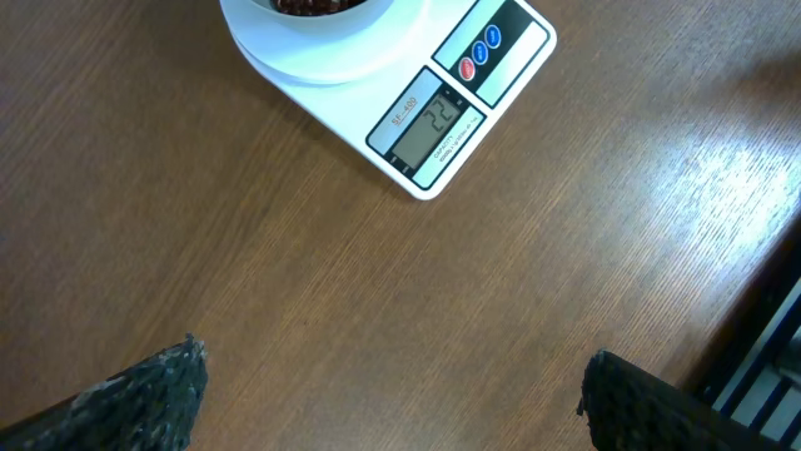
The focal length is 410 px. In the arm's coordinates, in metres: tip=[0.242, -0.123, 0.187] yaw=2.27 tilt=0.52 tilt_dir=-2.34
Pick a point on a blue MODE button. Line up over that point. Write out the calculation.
Blue MODE button: pixel (493, 31)
Where the gripper would land: (415, 291)
Error right in the picture ≈ 0.053 m
Error up in the picture ≈ 0.181 m
Picture right, in the arm's axes = (cos(yaw), sin(yaw)) = (cos(2.27), sin(2.27)) = (-0.644, 0.765)
Picture up, in the arm's axes = (-sin(yaw), cos(yaw)) = (-0.765, -0.644)
Move = error right · picture right + error up · picture up = 0.053 · (-0.644, 0.765) + 0.181 · (-0.765, -0.644) = (-0.173, -0.076) m
Goal = tip + move = (0.242, -0.123) + (-0.173, -0.076) = (0.069, -0.199) m
Length of the move = √((-0.173)² + (-0.076)²) = 0.189 m
Lined up before moving (within 0.02 m)? 0.189 ≥ 0.02, so no
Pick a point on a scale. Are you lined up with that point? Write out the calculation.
Scale: pixel (407, 70)
Where the gripper would land: (415, 291)
Error right in the picture ≈ -0.006 m
Error up in the picture ≈ 0.151 m
Picture right, in the arm's axes = (cos(yaw), sin(yaw)) = (cos(2.27), sin(2.27)) = (-0.644, 0.765)
Picture up, in the arm's axes = (-sin(yaw), cos(yaw)) = (-0.765, -0.644)
Move = error right · picture right + error up · picture up = -0.006 · (-0.644, 0.765) + 0.151 · (-0.765, -0.644) = (-0.112, -0.102) m
Goal = tip + move = (0.242, -0.123) + (-0.112, -0.102) = (0.130, -0.225) m
Length of the move = √((-0.112)² + (-0.102)²) = 0.151 m
Lined up (within 0.02 m)? 0.151 ≥ 0.02, so no
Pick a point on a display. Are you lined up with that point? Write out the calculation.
Display: pixel (441, 113)
Where the gripper would land: (415, 291)
Error right in the picture ≈ 0.016 m
Error up in the picture ≈ 0.123 m
Picture right, in the arm's axes = (cos(yaw), sin(yaw)) = (cos(2.27), sin(2.27)) = (-0.644, 0.765)
Picture up, in the arm's axes = (-sin(yaw), cos(yaw)) = (-0.765, -0.644)
Move = error right · picture right + error up · picture up = 0.016 · (-0.644, 0.765) + 0.123 · (-0.765, -0.644) = (-0.104, -0.067) m
Goal = tip + move = (0.242, -0.123) + (-0.104, -0.067) = (0.138, -0.190) m
Length of the move = √((-0.104)² + (-0.067)²) = 0.124 m
Lined up (within 0.02 m)? 0.124 ≥ 0.02, so no
